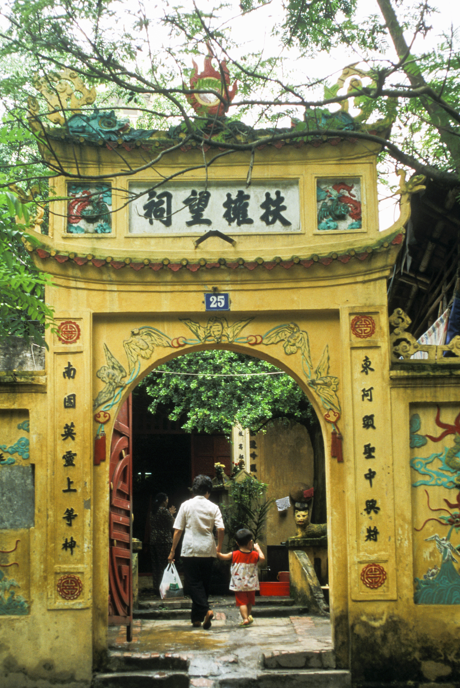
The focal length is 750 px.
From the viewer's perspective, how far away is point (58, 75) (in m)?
5.45

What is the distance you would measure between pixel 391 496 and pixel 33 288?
369 cm

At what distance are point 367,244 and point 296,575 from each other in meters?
5.60

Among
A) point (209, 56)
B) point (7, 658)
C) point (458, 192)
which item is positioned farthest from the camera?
point (458, 192)

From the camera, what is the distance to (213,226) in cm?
742

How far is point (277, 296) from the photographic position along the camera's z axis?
23.9 ft

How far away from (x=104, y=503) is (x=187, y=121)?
3.87 metres

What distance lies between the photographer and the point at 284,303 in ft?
23.8

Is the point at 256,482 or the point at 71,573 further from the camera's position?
the point at 256,482

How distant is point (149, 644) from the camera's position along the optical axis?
25.4 feet

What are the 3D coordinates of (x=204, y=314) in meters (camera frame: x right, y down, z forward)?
(-0.25, -0.29, 7.31)

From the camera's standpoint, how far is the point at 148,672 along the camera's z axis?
675 centimetres

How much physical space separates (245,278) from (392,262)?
1.41 meters

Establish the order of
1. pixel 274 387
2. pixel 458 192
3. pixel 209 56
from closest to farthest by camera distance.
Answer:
pixel 209 56 → pixel 458 192 → pixel 274 387

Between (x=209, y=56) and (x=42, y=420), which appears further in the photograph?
(x=42, y=420)

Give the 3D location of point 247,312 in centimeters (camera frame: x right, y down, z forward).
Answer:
(17, -31, 727)

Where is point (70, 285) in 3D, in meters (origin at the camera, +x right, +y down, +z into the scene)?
(-1.53, -0.56, 7.16)

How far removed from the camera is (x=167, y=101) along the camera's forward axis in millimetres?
10419

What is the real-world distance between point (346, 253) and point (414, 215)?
258 centimetres

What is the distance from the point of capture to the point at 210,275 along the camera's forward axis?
7260 mm

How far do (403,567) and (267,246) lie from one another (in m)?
3.25

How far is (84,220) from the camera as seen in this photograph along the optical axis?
7.38 metres
